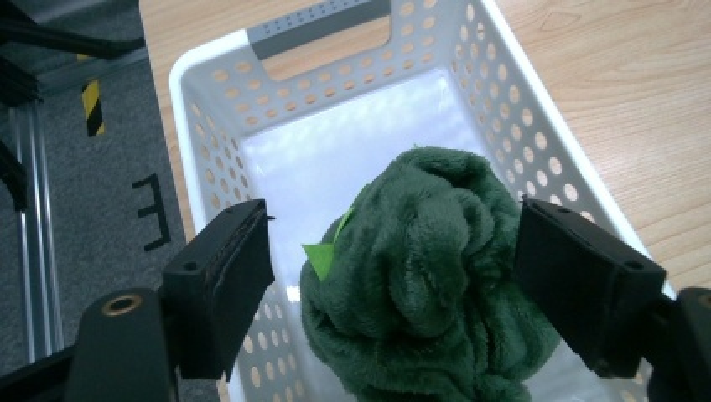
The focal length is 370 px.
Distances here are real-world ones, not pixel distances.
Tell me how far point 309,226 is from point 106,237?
917mm

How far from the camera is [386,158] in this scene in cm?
24.4

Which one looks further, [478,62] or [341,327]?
[478,62]

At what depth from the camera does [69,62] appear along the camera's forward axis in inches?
42.90

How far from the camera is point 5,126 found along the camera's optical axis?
105.2 centimetres

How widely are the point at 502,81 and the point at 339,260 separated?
0.127m

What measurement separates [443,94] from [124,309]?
234 millimetres

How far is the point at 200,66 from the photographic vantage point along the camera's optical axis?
7.65 inches

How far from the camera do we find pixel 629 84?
243 mm

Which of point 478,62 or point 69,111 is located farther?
point 69,111

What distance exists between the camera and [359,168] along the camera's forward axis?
0.243m

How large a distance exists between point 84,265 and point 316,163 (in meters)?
0.945

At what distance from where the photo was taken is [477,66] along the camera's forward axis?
212 millimetres

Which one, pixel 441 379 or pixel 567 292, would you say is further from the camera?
pixel 441 379

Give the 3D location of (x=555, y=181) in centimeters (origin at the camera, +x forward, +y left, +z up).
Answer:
(17.3, -9.6, 0.9)

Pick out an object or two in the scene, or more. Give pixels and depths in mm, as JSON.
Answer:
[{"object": "crumpled dark green plush cloth", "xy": [428, 277], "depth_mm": 120}, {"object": "white perforated basket", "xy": [518, 108], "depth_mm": 183}]

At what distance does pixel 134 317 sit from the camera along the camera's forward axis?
0.059 m

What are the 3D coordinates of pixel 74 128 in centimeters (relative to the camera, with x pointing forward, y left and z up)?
(102.6, 79.9, 20.8)
